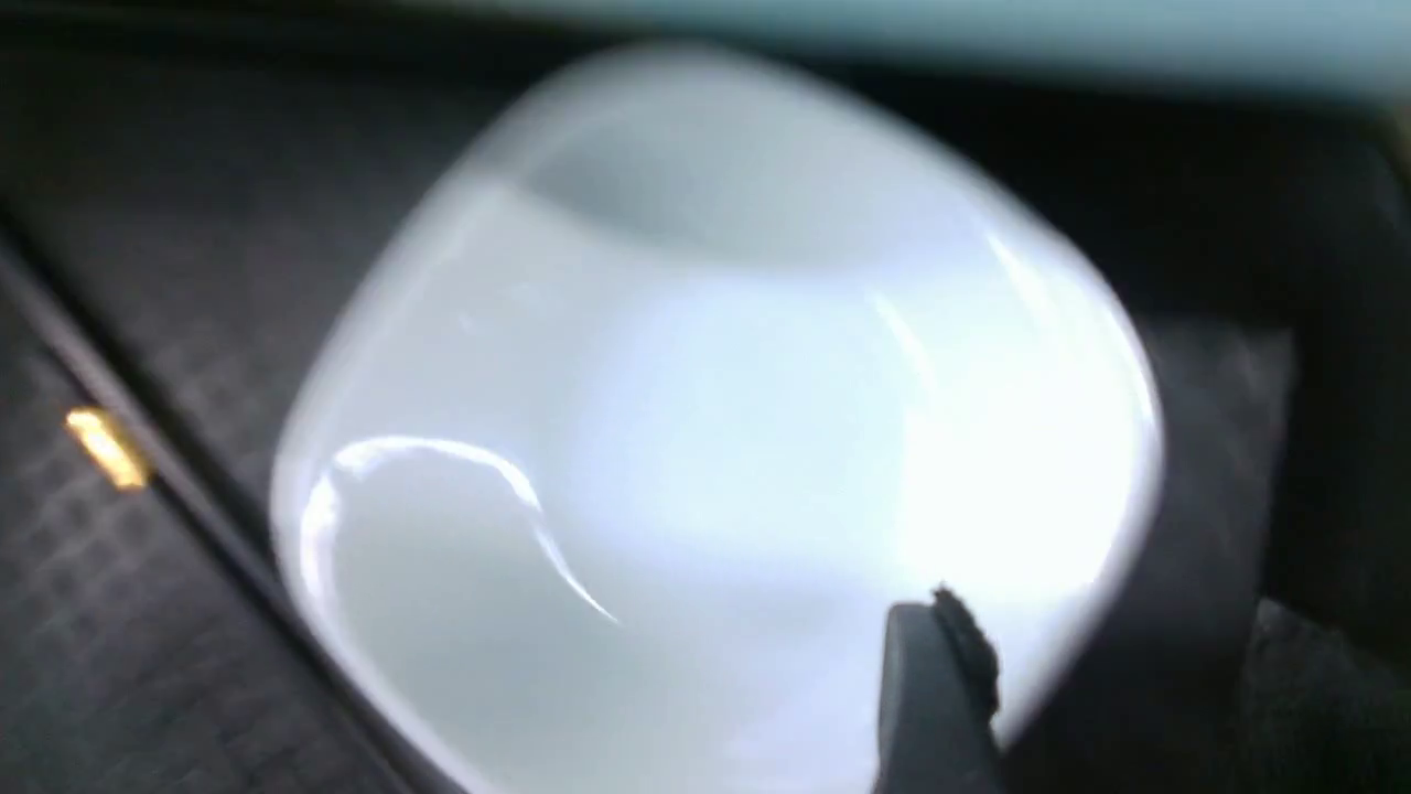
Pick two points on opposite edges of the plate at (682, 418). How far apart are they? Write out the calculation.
True size ≈ 15.1 cm
Edge pixels: (390, 245), (1035, 703)
Size in the image = √((1035 − 390)² + (703 − 245)²) = 791 px
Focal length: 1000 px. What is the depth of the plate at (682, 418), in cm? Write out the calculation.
Distance from the camera = focal length × true size / size in the image = 1000 × 15.1 / 791 = 19.1 cm
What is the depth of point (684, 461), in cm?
18.6
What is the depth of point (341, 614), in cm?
18.6
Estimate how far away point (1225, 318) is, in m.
0.17
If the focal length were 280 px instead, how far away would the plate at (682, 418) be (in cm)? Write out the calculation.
Distance from the camera = focal length × true size / size in the image = 280 × 15.1 / 791 = 5.3 cm
